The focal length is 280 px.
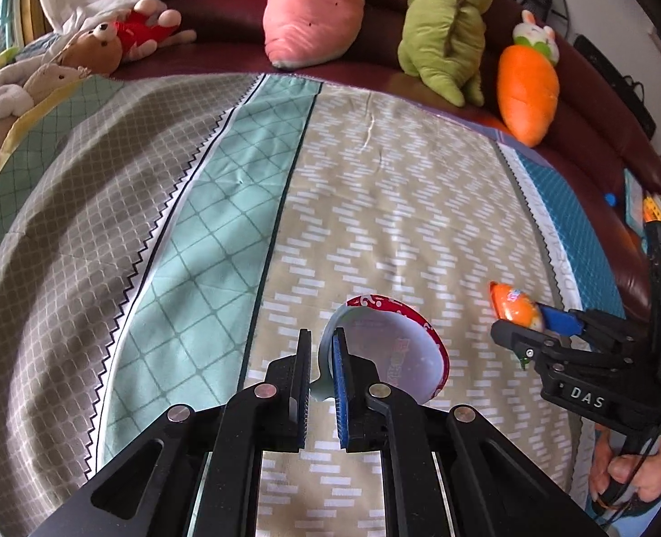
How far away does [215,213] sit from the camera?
0.620ft

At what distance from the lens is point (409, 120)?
0.319 meters

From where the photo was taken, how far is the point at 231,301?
15.9 centimetres

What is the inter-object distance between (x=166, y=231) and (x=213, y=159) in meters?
0.084

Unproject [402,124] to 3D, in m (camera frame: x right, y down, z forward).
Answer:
(0.093, -0.183, 0.309)

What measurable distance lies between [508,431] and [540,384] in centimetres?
5.6

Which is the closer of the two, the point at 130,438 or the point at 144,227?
the point at 130,438

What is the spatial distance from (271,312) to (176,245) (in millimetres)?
84

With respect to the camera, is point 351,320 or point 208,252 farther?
point 208,252

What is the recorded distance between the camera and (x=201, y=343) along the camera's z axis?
143 mm

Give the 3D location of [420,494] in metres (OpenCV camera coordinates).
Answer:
(0.019, 0.045, 0.039)

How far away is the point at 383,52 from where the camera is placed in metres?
0.594

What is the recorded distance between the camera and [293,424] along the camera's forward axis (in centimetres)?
6.7

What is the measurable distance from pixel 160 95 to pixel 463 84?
0.712 meters

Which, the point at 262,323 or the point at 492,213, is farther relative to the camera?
the point at 492,213

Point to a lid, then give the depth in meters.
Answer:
(395, 351), 0.130 meters

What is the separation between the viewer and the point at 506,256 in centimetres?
22.9

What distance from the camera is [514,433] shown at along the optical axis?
0.474 ft
